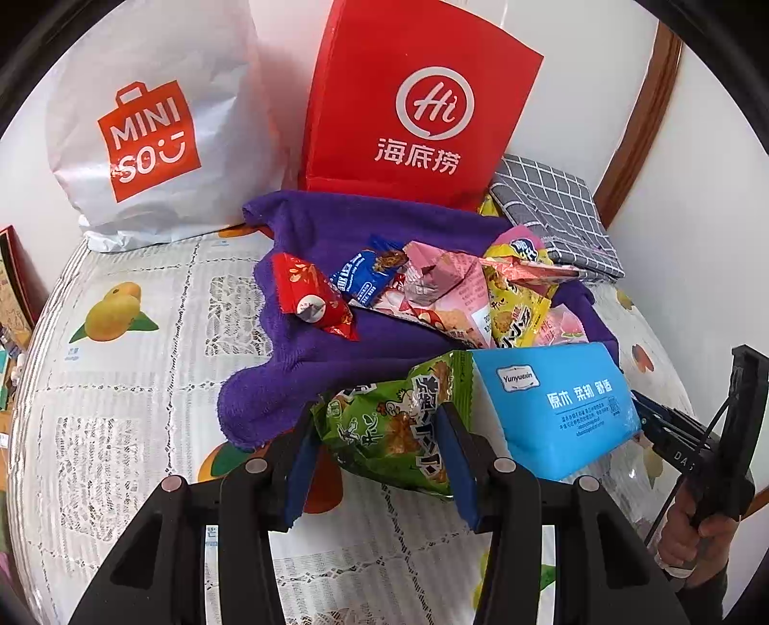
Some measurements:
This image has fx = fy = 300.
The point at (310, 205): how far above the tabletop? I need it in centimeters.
2.6 cm.
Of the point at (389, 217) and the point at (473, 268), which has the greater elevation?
The point at (473, 268).
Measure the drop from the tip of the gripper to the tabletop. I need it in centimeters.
4.9 cm.
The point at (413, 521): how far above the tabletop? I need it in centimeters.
0.0 cm.
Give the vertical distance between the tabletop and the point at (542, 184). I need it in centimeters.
8.2 cm.
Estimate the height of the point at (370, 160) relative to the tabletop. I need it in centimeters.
7.3 cm.
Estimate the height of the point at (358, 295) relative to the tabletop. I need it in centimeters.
2.0 cm.
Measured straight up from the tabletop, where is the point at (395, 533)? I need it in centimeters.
0.0 cm.
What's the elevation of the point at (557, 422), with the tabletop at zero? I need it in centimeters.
5.9 cm.
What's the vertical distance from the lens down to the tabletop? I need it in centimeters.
16.8 cm.
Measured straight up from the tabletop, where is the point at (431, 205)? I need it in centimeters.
3.4 cm.
